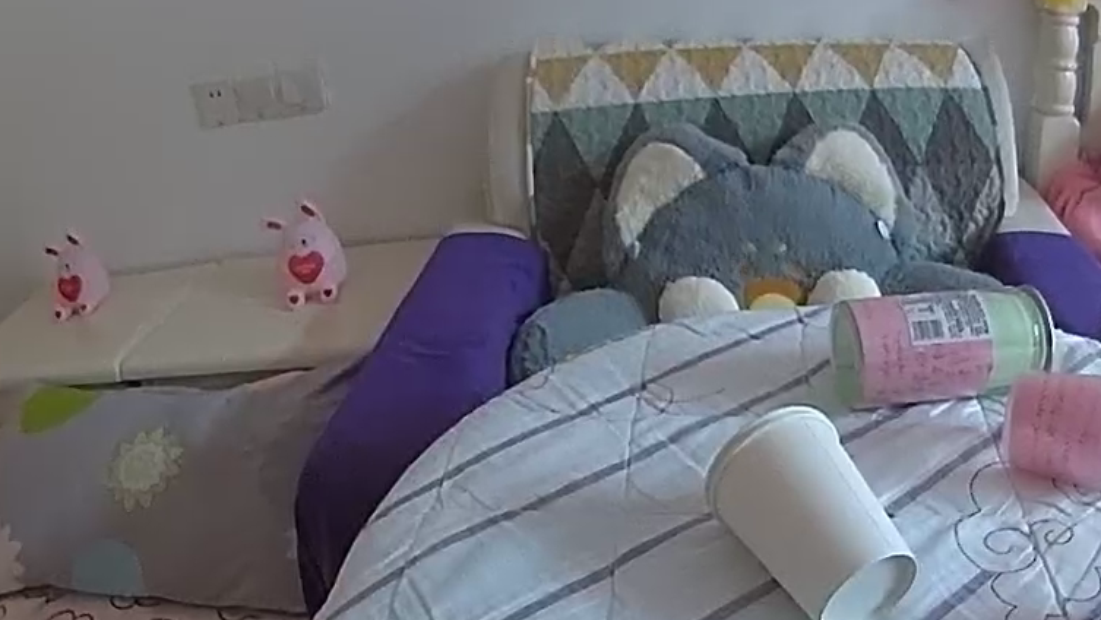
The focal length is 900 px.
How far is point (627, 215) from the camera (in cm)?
114.7
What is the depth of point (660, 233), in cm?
112.2
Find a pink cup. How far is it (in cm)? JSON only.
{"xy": [1065, 421], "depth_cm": 44.4}
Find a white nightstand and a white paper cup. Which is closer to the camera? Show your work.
White nightstand: at (179, 322), depth ≈ 138.5 cm
White paper cup: at (788, 487), depth ≈ 40.4 cm
Depths: 40.4 < 138.5
Answer: white paper cup
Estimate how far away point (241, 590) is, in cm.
105.6
